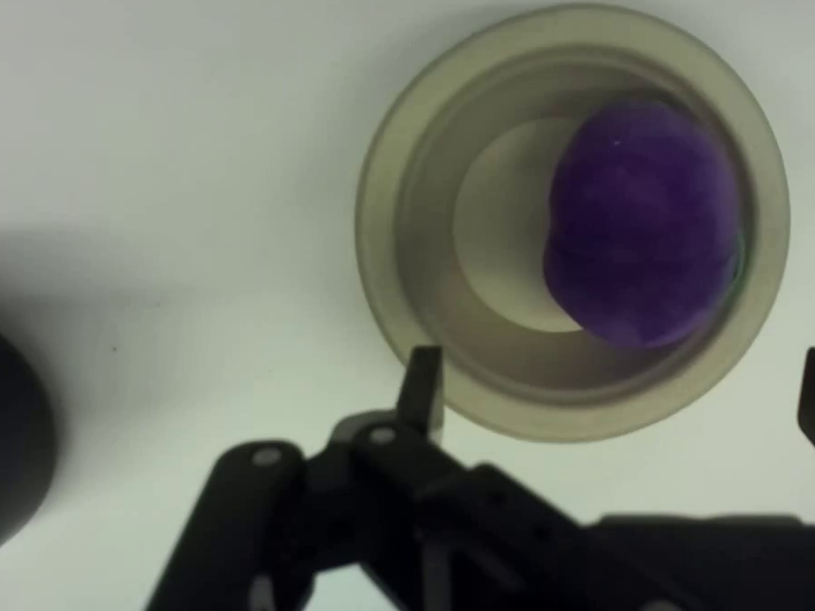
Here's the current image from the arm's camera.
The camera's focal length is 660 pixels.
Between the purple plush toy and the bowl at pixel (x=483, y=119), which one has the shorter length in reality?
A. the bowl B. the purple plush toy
B.
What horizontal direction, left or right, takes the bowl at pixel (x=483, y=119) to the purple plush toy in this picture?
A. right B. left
A.
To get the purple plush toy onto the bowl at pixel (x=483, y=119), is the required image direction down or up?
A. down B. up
B.
